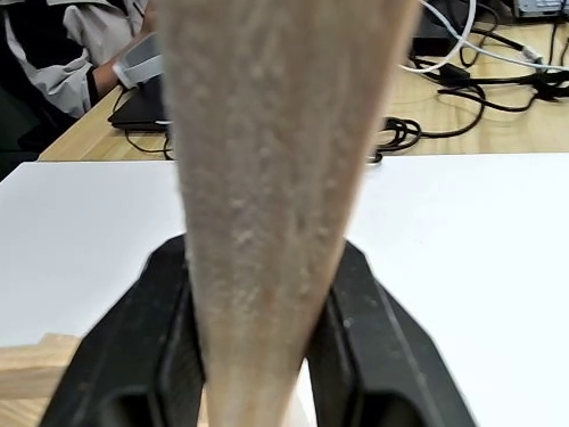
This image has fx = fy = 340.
* **the point at (522, 322) depth estimate:** 9 inches
* **the point at (418, 269) camera distance:** 10 inches
* **the point at (434, 92) z distance from camera:** 17 inches
* **distance from camera to the point at (542, 87):** 15 inches
* **camera-to-point at (88, 178) distance:** 16 inches
* **the point at (249, 363) z distance from camera:** 3 inches
